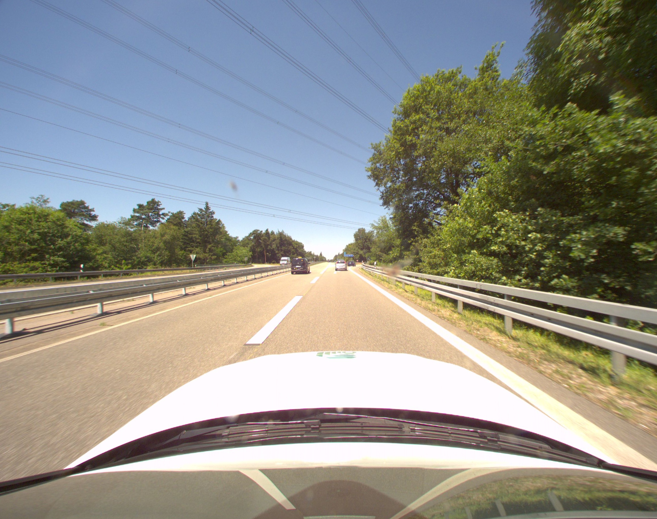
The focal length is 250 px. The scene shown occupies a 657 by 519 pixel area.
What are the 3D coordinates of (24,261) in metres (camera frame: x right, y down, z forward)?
(-39.39, 0.43, 31.34)

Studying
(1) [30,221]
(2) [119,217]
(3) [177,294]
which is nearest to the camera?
(3) [177,294]

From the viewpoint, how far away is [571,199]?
6.70 m

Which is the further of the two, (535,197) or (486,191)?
(486,191)

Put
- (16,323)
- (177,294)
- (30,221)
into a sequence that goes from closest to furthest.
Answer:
1. (16,323)
2. (177,294)
3. (30,221)

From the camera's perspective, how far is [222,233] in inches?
2667

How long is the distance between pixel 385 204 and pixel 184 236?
7210 centimetres

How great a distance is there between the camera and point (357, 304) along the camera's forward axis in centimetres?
821

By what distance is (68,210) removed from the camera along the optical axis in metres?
50.2

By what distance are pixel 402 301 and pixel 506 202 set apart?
15.0ft

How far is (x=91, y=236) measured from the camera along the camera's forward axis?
46.0 metres

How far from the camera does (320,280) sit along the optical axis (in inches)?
709

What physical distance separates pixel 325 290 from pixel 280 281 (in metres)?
6.87

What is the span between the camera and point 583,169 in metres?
5.13

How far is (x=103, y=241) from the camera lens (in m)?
47.7

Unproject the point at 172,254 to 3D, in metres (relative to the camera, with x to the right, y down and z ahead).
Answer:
(-40.71, -0.98, 62.37)

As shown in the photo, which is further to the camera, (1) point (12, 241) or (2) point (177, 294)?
(1) point (12, 241)

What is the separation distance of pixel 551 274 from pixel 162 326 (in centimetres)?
920

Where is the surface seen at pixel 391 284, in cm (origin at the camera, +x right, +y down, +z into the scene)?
(330, 151, 1396)

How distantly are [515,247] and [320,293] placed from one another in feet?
24.3

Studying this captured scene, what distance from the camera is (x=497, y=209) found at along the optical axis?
26.7 feet

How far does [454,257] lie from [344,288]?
5.83 meters

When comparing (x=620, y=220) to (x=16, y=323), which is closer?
(x=620, y=220)
